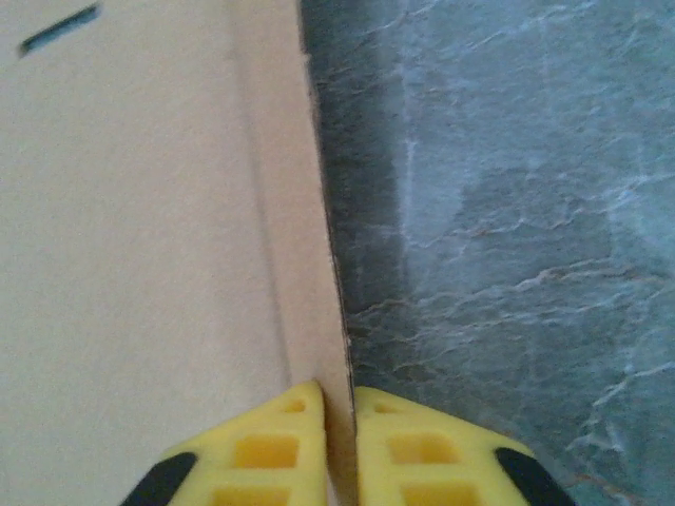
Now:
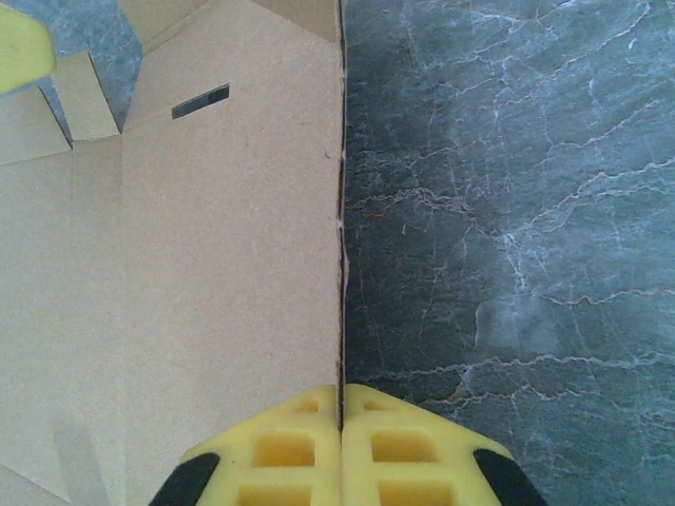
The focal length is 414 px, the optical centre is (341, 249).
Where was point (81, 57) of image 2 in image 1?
out of view
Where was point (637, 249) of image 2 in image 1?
hidden
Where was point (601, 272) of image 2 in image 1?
hidden
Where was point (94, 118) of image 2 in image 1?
out of view
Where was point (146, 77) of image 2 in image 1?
out of view
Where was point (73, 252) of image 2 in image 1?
out of view
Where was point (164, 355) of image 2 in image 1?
out of view
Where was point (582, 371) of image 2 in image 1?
out of view
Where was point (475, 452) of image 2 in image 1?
on the gripper
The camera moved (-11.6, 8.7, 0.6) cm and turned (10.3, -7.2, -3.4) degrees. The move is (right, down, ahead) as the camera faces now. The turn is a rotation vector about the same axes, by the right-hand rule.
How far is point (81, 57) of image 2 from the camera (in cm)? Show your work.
In image 1: out of view, so can't triangulate
Depth ≈ 18.7 cm
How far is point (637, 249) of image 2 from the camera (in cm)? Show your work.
In image 1: hidden, so can't triangulate
Depth ≈ 11.3 cm
